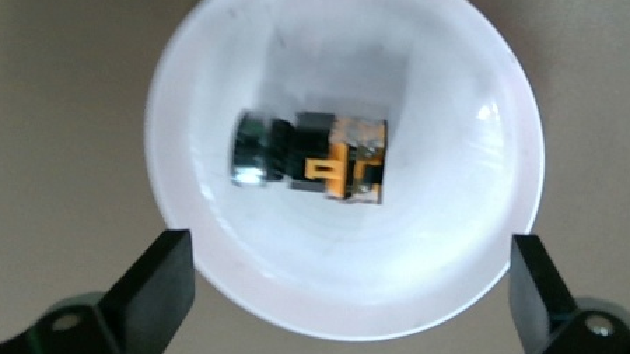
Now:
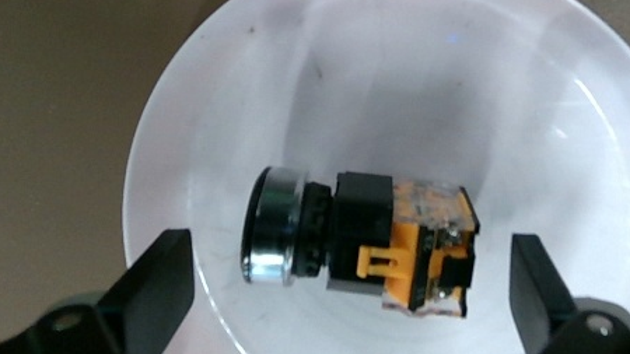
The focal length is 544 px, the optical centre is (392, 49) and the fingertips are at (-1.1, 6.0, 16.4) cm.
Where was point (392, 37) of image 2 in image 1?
[333, 15]
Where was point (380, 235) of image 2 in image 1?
[320, 151]
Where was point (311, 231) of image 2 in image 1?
[275, 150]
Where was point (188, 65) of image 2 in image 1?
[186, 40]
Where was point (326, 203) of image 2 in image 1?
[286, 132]
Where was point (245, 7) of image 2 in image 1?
out of view
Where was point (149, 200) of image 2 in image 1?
[164, 138]
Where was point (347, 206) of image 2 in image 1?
[299, 133]
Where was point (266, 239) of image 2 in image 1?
[246, 158]
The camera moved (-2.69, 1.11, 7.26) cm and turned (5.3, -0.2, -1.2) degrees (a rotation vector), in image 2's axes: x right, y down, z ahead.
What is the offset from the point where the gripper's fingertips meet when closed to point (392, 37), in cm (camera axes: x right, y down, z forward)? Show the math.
In image 1: (333, 15)
Lens distortion: small
With the camera's turn undone = (333, 15) rotated by (-5.3, 0.2, 1.2) degrees = (335, 64)
Disparity in x = 335 - 392 = -57 px
Pixels from centre = 335 - 392 = -57 px
Depth = (focal length · move right - pixels from centre · move ahead) / disparity = (544 · (-2.69) - (-57) · 7.26) / (-57) = (-1463.36 - (-413.82)) / (-57) = -1049.54 / (-57) = 18.4 cm
Right of the camera = (x - centre x) · depth / focal length = (392 - 392) · 18.4 / 544 = 0.0 cm
Down from the camera = (y - centre y) · depth / focal length = (37 - 49) · 18.4 / 544 = -0.4 cm
Offset = (right, down, depth) - fingertips = (0.0, -0.4, 18.4) - (-1.1, 6.0, 16.4) = (1.1, -6.4, 2.0) cm
Is that point where the fingertips would close? no
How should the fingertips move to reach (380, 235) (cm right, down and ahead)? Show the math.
In image 1: (320, 151)
Lens distortion: small
With the camera's turn undone = (320, 151) rotated by (-5.3, 0.2, 1.2) degrees = (318, 203)
Disparity in x = 318 - 380 = -62 px
Pixels from centre = 318 - 392 = -74 px
Depth = (focal length · move right - pixels from centre · move ahead) / disparity = (544 · (-2.69) - (-74) · 7.26) / (-62) = (-1463.36 - (-537.24)) / (-62) = -926.12 / (-62) = 14.9 cm
Right of the camera = (x - centre x) · depth / focal length = (380 - 392) · 14.9 / 544 = -0.3 cm
Down from the camera = (y - centre y) · depth / focal length = (235 - 49) · 14.9 / 544 = 5.1 cm
Offset = (right, down, depth) - fingertips = (-0.3, 5.1, 14.9) - (-1.1, 6.0, 16.4) = (0.8, -0.9, -1.5) cm
Is that point where the fingertips would close? maybe
